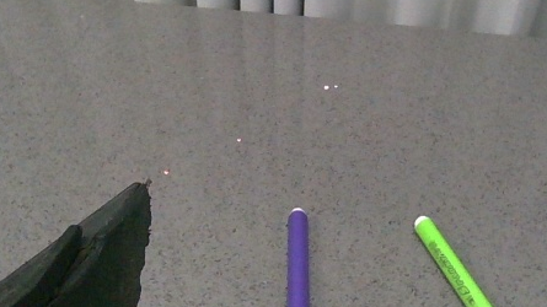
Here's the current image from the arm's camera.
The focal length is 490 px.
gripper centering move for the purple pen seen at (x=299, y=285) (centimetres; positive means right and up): -1.0, -20.8
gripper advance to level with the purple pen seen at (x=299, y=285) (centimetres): 14.4
